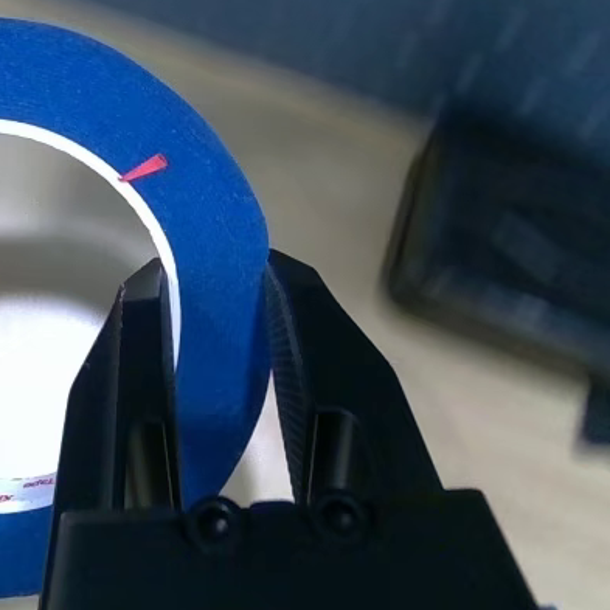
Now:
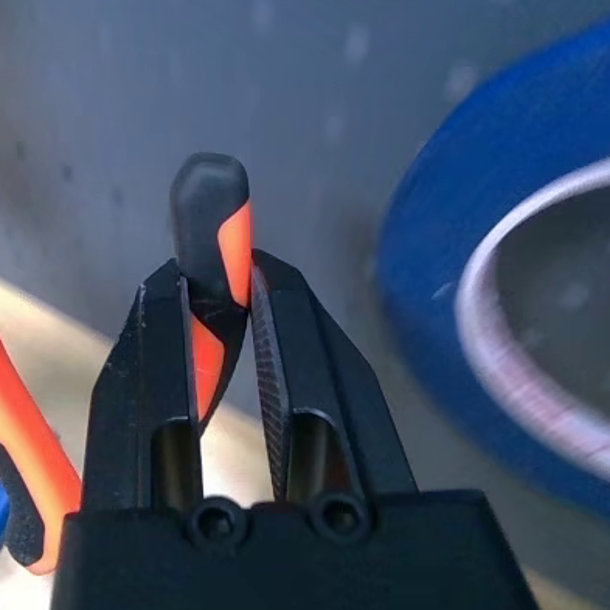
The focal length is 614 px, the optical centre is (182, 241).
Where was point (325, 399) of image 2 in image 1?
on the gripper
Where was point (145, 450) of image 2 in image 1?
on the gripper
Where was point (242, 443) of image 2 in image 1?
out of view
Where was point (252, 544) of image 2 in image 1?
on the gripper
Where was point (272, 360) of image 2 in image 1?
on the gripper
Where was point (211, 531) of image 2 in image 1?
on the gripper
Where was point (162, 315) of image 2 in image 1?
on the gripper
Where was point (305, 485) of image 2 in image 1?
on the gripper
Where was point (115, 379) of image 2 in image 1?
on the gripper
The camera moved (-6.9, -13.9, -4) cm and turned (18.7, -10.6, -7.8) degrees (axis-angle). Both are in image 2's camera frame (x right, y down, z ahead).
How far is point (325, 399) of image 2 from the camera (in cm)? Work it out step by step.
In image 1: it moves with the camera, so can't triangulate
Estimated depth ≈ 8.4 cm
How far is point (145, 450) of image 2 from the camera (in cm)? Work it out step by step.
In image 1: it moves with the camera, so can't triangulate
Estimated depth ≈ 7.9 cm
